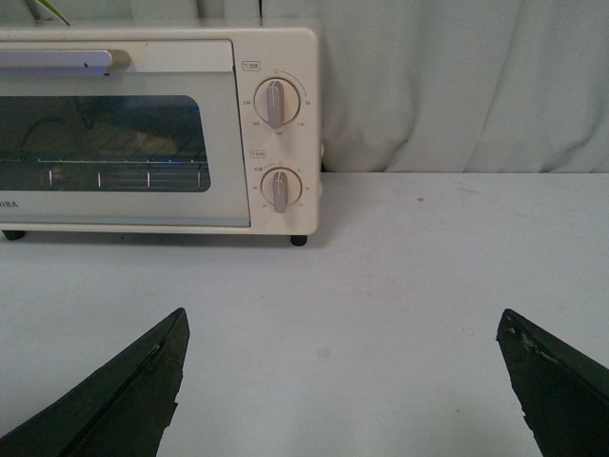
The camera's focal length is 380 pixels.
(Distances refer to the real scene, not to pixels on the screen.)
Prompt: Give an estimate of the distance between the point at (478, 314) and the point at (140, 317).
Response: 10.9 inches.

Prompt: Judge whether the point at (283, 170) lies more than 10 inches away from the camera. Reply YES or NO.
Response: YES.

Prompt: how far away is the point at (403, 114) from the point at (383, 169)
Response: 3.4 inches.

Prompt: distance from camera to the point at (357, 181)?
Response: 20.9 inches.

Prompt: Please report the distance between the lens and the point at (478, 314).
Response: 12.3 inches.

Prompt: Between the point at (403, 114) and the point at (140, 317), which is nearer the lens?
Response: The point at (140, 317).

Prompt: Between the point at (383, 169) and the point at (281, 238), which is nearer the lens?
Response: The point at (281, 238).

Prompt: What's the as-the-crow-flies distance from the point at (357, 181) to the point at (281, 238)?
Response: 6.9 inches.

